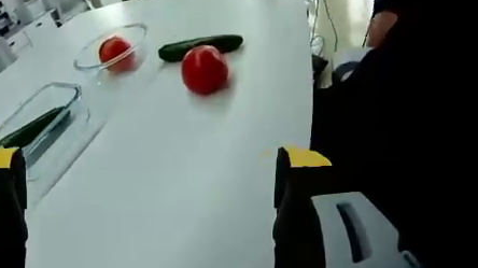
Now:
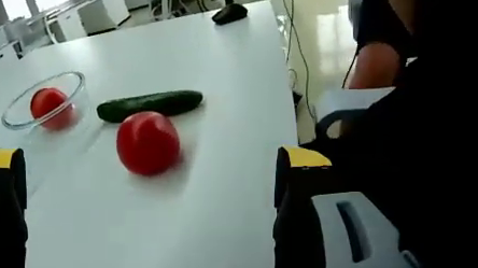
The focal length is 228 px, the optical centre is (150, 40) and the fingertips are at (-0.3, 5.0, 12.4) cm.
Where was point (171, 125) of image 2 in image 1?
[222, 58]
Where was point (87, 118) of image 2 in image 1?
[148, 61]
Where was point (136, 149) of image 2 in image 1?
[197, 72]
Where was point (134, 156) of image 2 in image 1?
[195, 78]
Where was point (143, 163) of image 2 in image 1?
[203, 83]
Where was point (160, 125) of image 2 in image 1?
[216, 55]
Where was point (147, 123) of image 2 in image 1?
[206, 52]
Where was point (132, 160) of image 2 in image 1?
[194, 82]
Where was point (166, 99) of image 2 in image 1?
[215, 40]
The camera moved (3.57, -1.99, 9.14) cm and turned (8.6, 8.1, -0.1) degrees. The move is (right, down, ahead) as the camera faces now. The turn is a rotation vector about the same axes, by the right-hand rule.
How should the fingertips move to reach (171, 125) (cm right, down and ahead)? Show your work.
Match in image 1: (222, 58)
Lens distortion: too large to triangulate
Depth ≈ 22.7 cm
Right of the camera ≈ 2.3 cm
Down from the camera ≈ 8.9 cm
From the fingertips = (right, down, depth) - fingertips = (2.3, 8.9, 22.7) - (-0.3, 5.0, 12.4) = (2.6, 3.9, 10.3) cm
Between the fingers? no
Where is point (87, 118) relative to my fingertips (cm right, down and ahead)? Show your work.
Match in image 1: (148, 61)
Lens distortion: too large to triangulate
Depth ≈ 35.8 cm
Right of the camera ≈ -10.5 cm
Down from the camera ≈ 13.2 cm
From the fingertips = (right, down, depth) - fingertips = (-10.5, 13.2, 35.8) - (-0.3, 5.0, 12.4) = (-10.2, 8.2, 23.4) cm
Between the fingers? no
